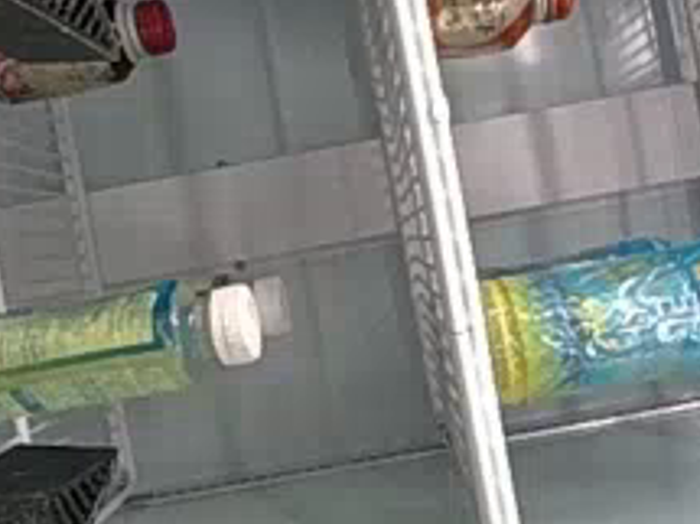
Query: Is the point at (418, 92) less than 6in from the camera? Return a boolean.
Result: False
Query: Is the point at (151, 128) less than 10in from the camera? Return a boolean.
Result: False
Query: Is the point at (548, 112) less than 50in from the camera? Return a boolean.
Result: True
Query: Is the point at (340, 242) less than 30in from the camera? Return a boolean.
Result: True
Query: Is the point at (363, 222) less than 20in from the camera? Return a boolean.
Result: False
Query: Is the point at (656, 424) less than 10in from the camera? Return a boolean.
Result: False
